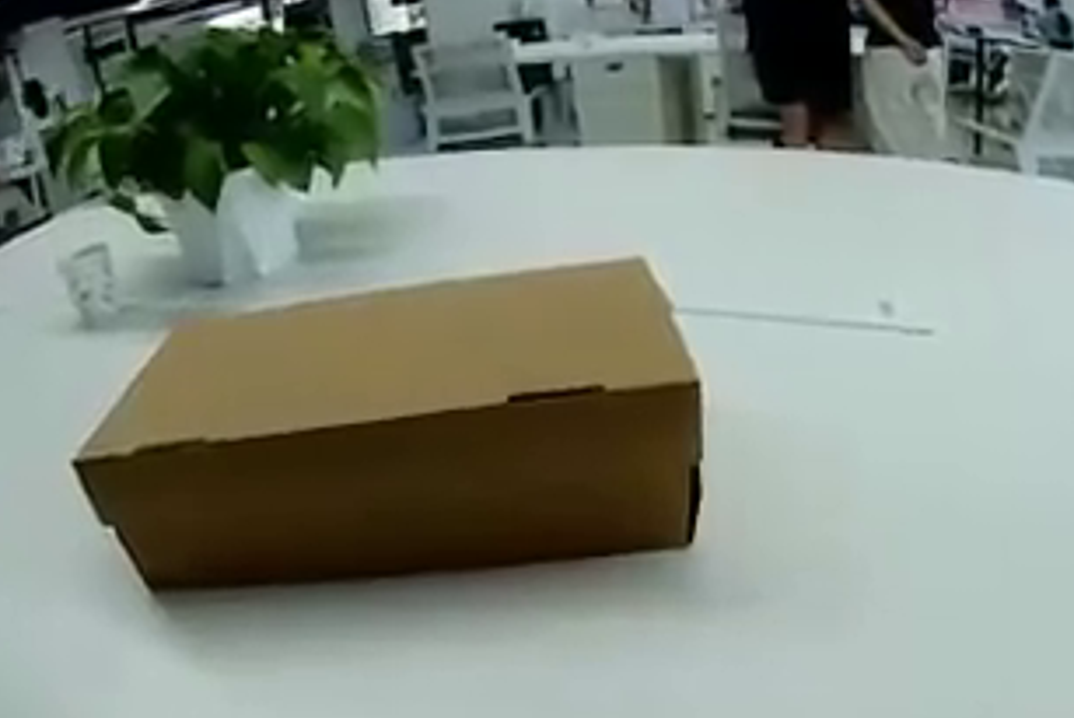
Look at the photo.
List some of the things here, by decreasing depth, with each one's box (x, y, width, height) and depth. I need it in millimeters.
- white office chair: [416, 39, 123, 112], 3165 mm
- white cabinet: [574, 56, 129, 91], 2940 mm
- green potted plant: [49, 28, 329, 256], 651 mm
- brown cardboard box: [77, 259, 626, 329], 304 mm

